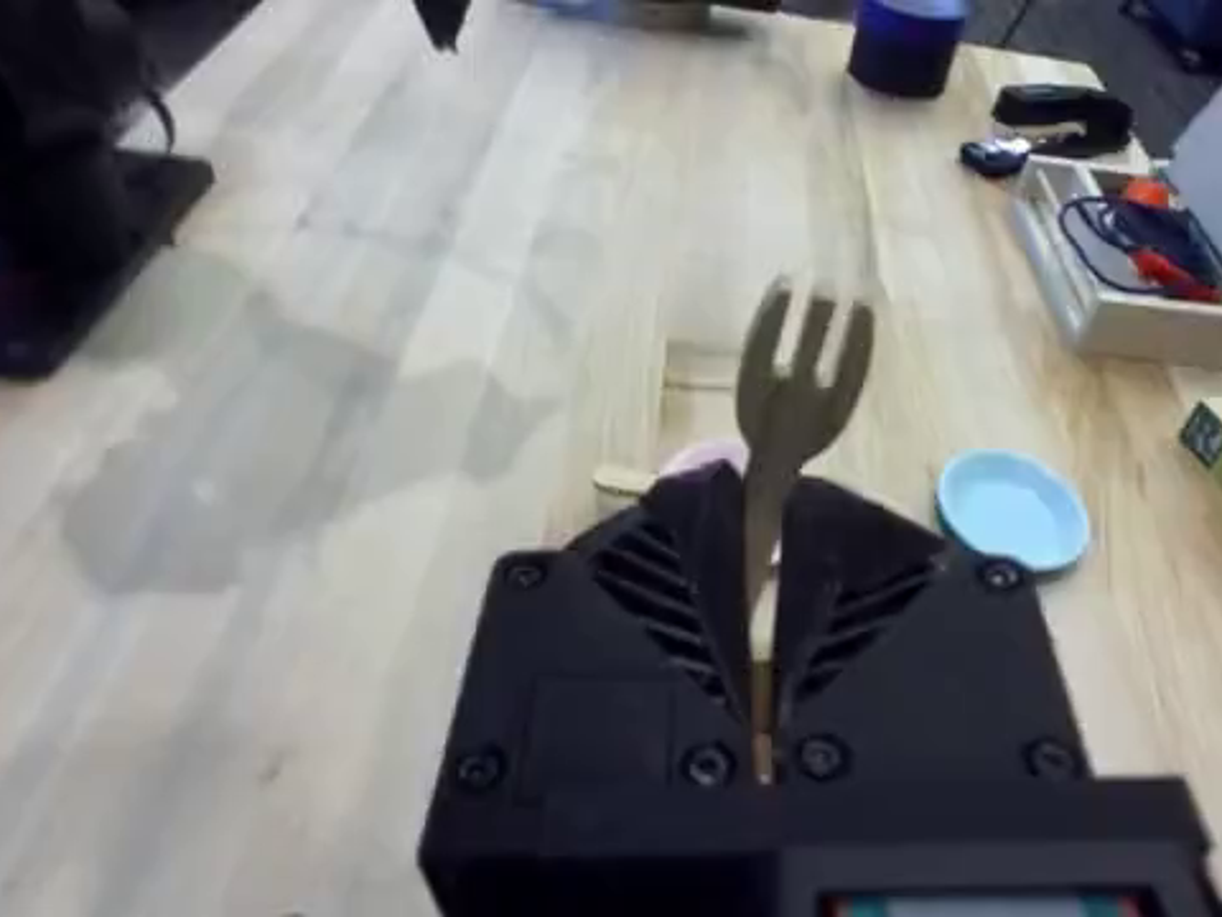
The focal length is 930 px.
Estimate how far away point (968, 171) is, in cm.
75.5
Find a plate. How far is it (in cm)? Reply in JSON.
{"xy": [1009, 508], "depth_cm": 47.9}
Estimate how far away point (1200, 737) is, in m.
0.40
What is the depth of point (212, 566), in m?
0.38
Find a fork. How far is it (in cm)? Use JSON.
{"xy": [795, 411], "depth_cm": 20.0}
